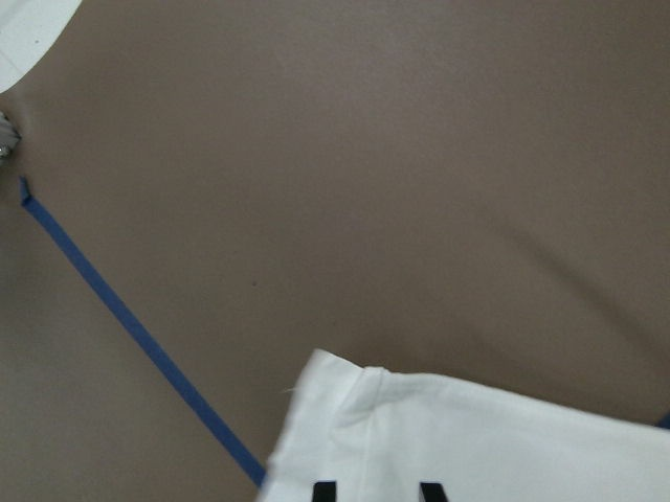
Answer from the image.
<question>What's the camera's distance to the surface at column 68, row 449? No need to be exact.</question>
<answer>31 centimeters.</answer>
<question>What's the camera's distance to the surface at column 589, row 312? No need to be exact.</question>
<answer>22 centimeters.</answer>
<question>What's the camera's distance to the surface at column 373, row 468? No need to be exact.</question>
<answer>25 centimeters.</answer>
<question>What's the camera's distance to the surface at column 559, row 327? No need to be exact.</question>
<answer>23 centimeters.</answer>
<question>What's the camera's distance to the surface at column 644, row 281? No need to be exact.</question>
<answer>22 centimeters.</answer>
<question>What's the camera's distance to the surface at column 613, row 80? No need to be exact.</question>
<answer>22 centimeters.</answer>
